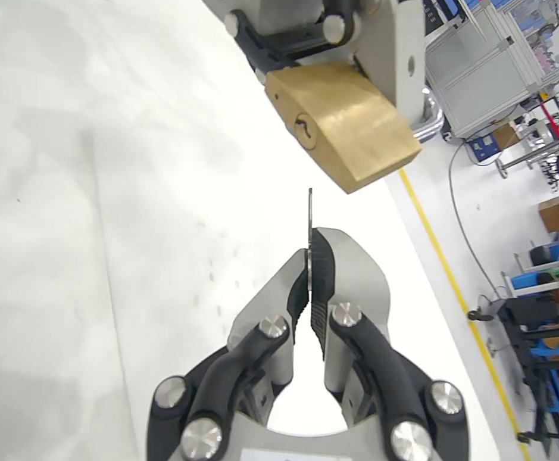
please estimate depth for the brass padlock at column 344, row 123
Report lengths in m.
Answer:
0.085 m.
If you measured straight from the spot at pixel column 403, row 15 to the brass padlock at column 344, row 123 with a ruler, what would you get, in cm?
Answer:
3.6 cm.
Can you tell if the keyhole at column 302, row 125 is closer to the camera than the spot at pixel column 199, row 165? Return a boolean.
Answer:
True
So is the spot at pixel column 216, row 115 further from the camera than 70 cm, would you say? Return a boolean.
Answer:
False
